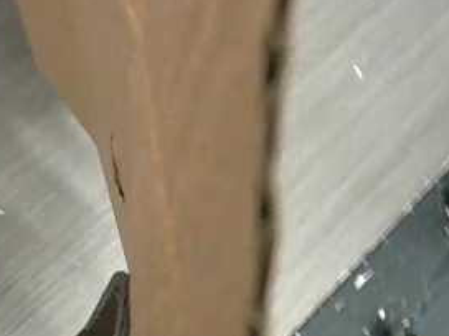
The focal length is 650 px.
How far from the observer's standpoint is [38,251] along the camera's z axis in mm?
339

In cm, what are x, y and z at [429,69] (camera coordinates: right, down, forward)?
(14.4, -6.9, 47.7)

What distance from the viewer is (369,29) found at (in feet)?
1.49

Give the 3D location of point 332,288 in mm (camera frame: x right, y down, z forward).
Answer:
(69, 79, 424)

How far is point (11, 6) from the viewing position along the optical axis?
1.126 ft

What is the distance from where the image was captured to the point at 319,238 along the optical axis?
1.386 feet

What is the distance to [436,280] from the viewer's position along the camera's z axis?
464 mm

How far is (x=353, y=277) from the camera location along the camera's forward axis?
0.43 meters

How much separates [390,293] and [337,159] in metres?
0.10

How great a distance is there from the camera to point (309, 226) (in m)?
0.42

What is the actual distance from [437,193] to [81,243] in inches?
10.22

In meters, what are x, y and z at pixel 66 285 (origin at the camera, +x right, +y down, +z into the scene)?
(-0.086, 0.064, 0.344)

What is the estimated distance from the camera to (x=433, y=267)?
46.4cm

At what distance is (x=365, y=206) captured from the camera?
441mm
